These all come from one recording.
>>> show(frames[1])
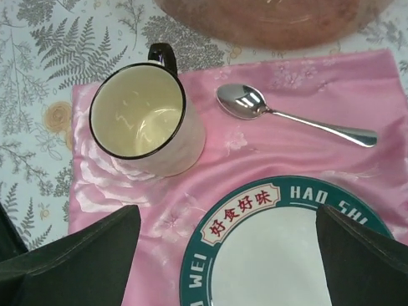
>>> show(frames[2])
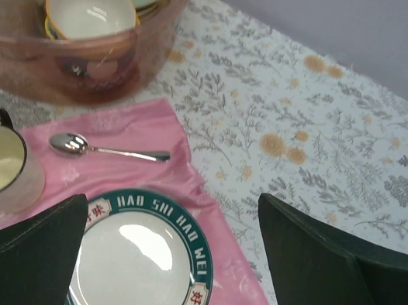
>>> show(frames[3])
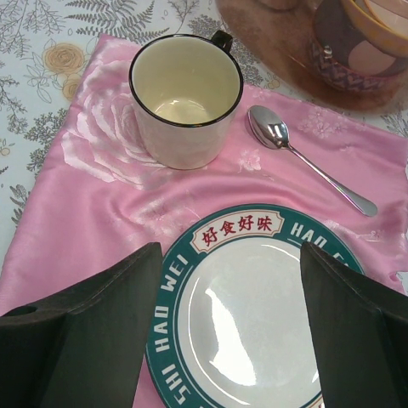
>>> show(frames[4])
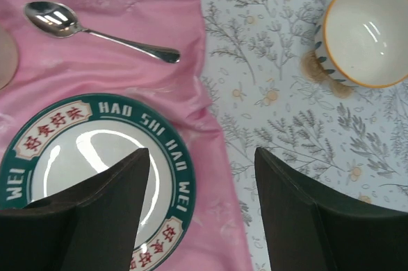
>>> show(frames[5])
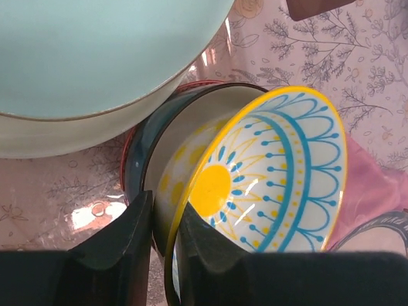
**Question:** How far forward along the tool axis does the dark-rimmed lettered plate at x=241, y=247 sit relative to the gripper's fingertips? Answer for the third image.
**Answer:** about 87 millimeters

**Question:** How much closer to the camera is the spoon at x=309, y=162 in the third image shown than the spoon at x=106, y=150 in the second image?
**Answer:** 84 millimeters

